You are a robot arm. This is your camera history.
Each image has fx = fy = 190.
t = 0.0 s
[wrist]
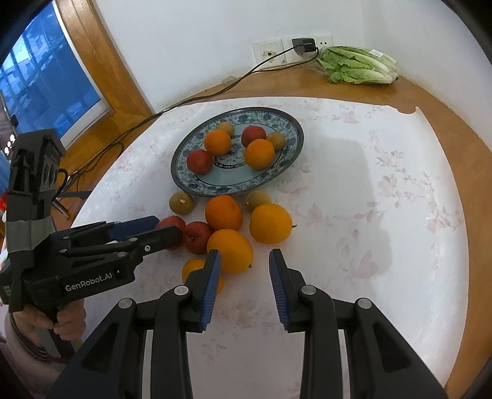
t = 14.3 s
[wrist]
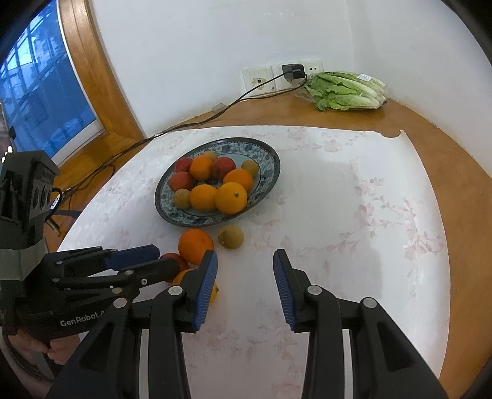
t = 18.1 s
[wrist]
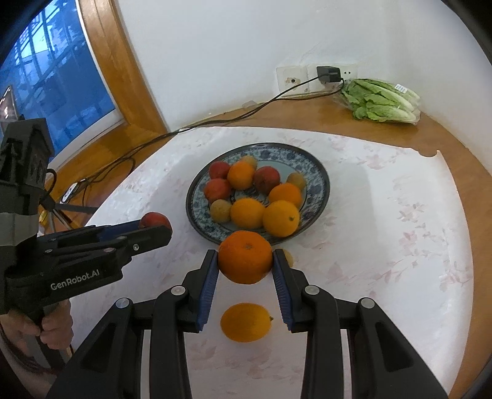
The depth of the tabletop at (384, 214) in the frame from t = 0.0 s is 5.7 inches.
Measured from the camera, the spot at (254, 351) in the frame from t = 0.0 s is 4.7 inches away.
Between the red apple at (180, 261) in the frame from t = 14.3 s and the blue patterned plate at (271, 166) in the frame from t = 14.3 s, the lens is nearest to the red apple.
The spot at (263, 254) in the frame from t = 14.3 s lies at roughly 7.0 inches from the camera.
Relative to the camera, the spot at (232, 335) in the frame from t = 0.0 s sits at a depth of 5.1 inches.
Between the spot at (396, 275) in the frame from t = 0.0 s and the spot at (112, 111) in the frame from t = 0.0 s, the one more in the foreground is the spot at (396, 275) in the frame from t = 0.0 s.
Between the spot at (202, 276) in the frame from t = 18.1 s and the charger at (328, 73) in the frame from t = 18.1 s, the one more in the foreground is the spot at (202, 276) in the frame from t = 18.1 s.
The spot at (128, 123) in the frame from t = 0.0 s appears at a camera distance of 17.4 inches.
